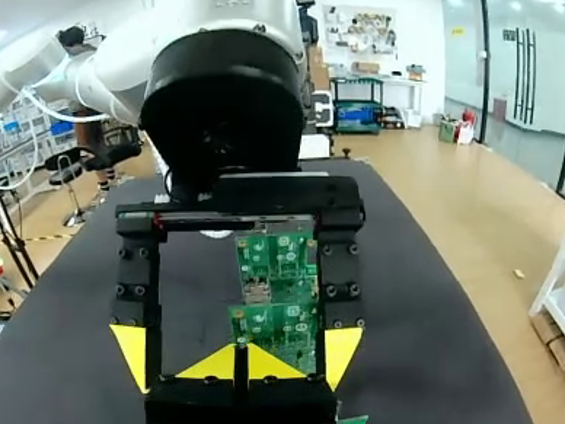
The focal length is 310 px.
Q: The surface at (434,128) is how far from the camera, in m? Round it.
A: 4.02 metres
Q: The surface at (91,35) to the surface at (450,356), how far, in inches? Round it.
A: 187 inches
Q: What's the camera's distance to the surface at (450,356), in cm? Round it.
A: 27 centimetres
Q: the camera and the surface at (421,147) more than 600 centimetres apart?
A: No
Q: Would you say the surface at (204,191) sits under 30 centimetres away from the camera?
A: Yes
